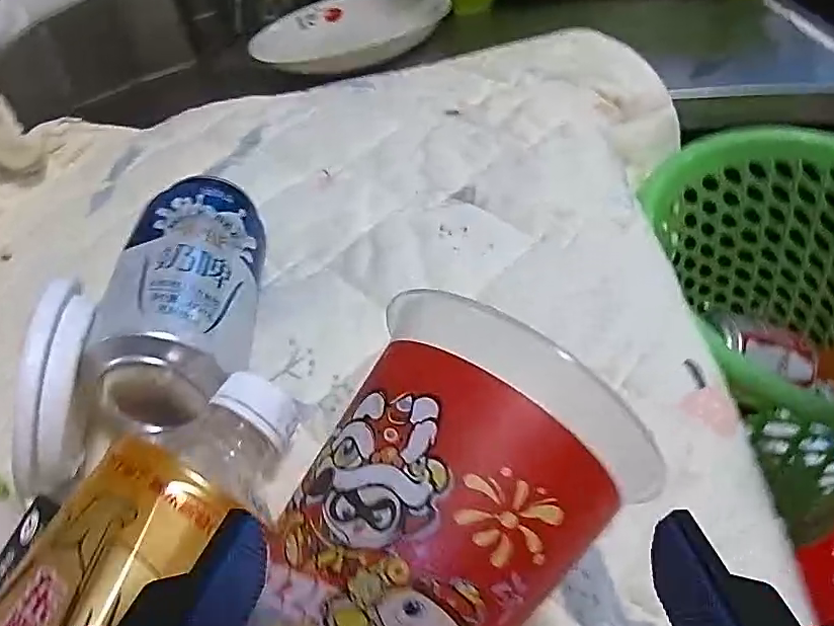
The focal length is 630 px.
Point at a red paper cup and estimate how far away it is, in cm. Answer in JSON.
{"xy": [480, 458], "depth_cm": 13.0}
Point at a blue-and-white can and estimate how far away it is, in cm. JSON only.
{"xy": [176, 316], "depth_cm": 20.1}
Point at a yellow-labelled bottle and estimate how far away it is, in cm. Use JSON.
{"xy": [148, 507], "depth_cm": 14.7}
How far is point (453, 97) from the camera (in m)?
0.39
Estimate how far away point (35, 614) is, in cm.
12.4
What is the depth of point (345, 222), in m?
0.32
